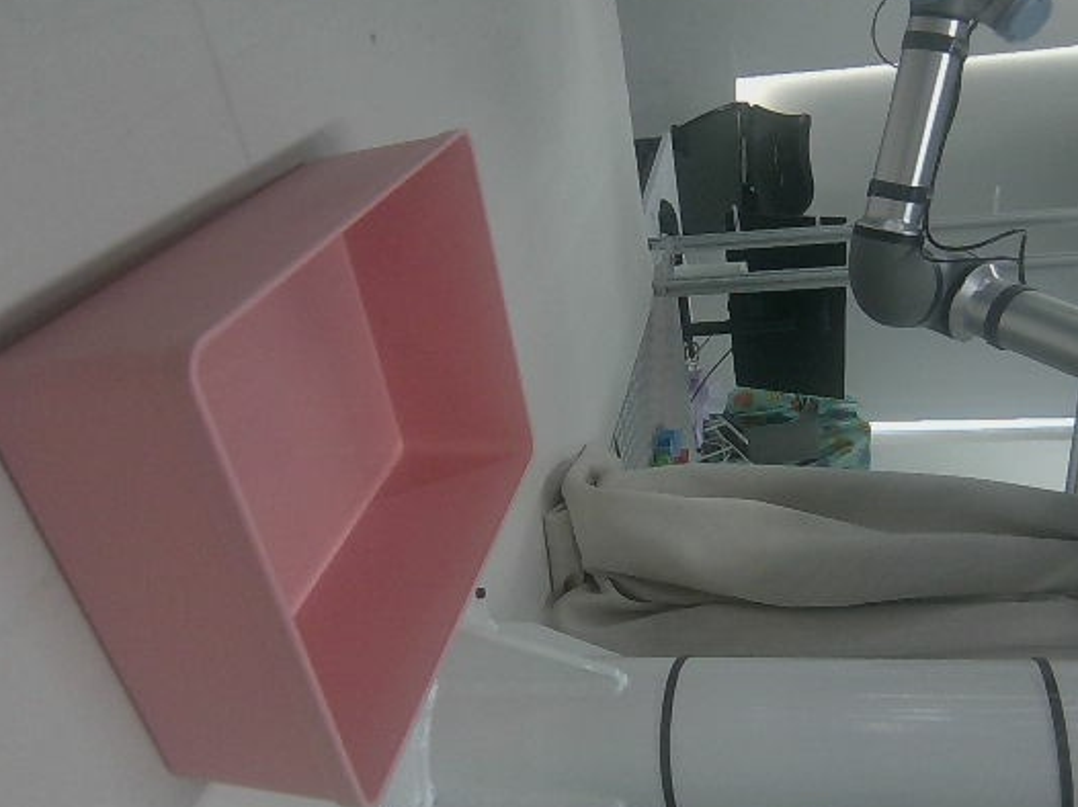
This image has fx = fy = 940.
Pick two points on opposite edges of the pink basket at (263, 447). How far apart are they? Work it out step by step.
Real size ~ 25.1 cm
Edge pixels: (198, 232), (435, 670)
Size in pixels = sqrt((435 - 198)**2 + (670 - 232)**2) = 498 px
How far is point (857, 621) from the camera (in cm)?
103.1
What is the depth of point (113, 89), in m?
0.43
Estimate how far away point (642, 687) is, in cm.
68.6
